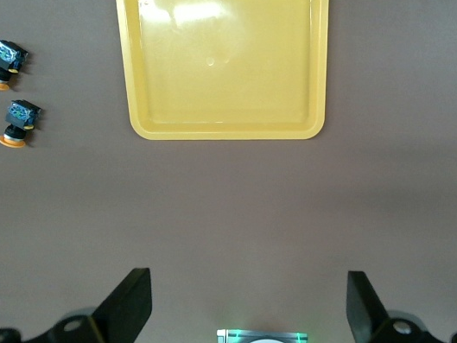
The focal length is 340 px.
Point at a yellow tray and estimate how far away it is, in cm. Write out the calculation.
Location: (225, 47)
Edges: (122, 56), (325, 54)
Apparent span = sqrt((325 - 122)^2 + (56 - 54)^2) = 203 px
True span: about 33.3 cm
Distance = focal length * true span / apparent span = 340 * 33.3 / 203 = 55.8 cm
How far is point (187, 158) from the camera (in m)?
0.619
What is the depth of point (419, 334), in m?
0.101
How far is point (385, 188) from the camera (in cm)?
63.4
